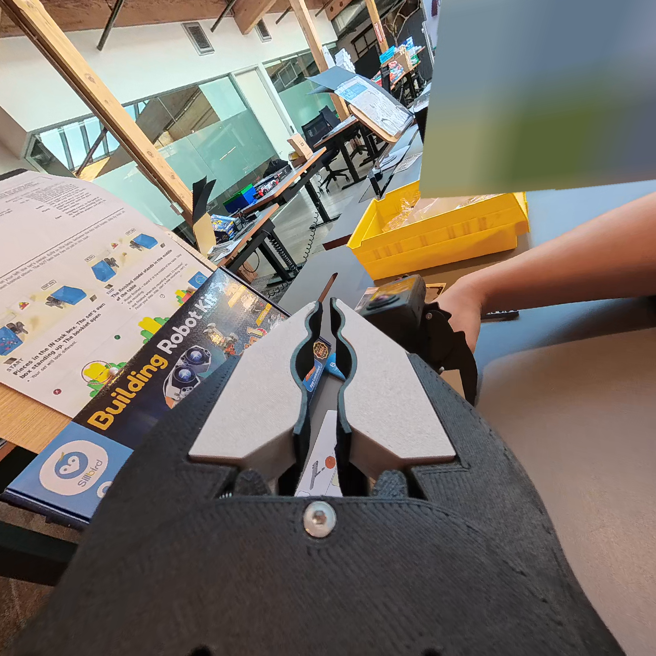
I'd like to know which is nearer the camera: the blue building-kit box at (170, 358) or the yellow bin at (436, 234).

The blue building-kit box

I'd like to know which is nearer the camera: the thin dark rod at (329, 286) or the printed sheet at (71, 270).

The printed sheet

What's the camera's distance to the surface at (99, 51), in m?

3.522 m

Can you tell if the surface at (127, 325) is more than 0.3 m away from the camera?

Yes

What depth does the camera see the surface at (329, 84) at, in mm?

1140 mm

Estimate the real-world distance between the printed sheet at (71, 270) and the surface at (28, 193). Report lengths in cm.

15.7 cm

